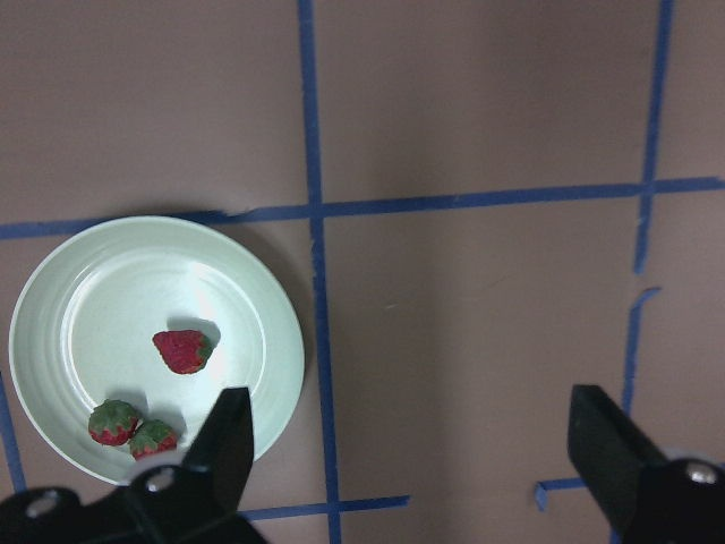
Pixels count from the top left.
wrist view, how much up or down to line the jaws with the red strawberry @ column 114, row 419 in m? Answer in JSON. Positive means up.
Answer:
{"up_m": -0.106}
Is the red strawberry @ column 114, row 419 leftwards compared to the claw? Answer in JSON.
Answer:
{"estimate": true}
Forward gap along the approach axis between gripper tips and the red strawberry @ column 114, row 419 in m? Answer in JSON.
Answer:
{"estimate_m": 0.184}
